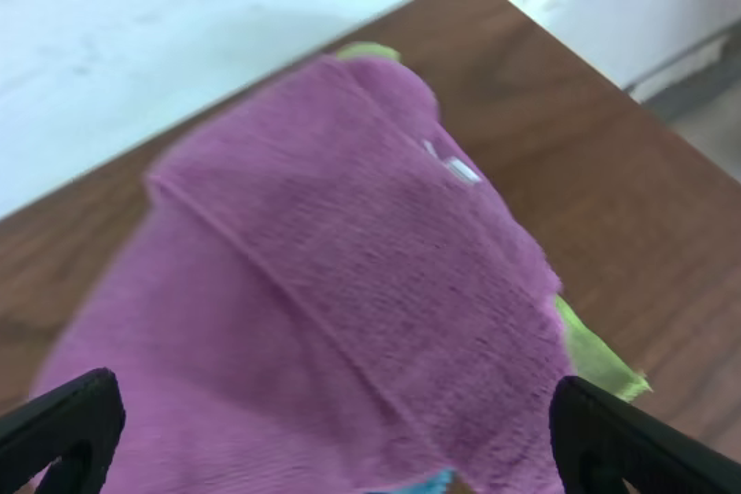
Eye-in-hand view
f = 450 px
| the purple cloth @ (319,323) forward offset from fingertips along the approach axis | 2 in |
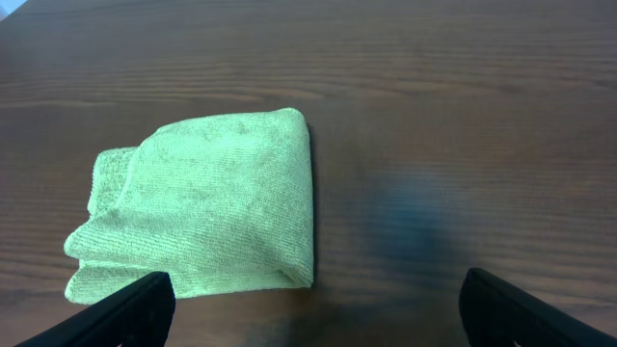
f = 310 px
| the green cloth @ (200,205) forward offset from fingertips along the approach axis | 4 in |
